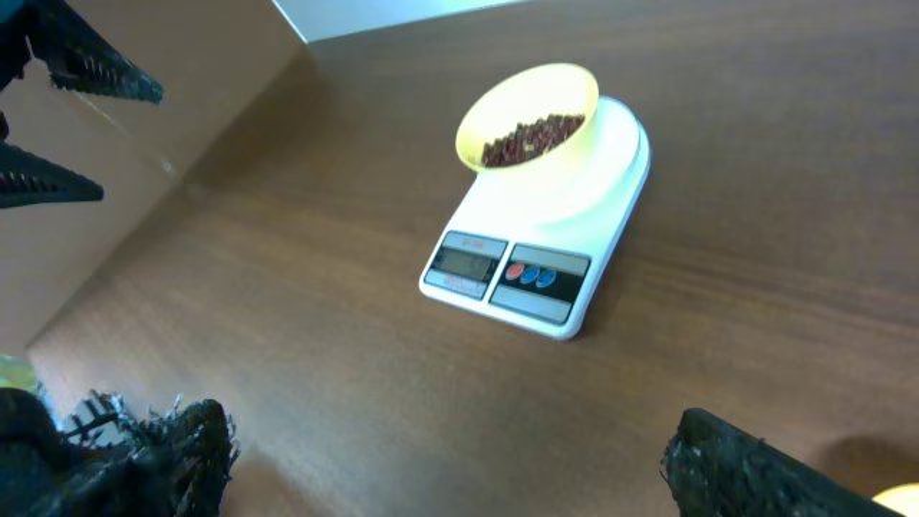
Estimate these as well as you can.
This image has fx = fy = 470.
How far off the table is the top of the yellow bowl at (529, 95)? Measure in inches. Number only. 3.3
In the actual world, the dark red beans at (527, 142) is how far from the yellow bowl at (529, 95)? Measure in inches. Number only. 1.7
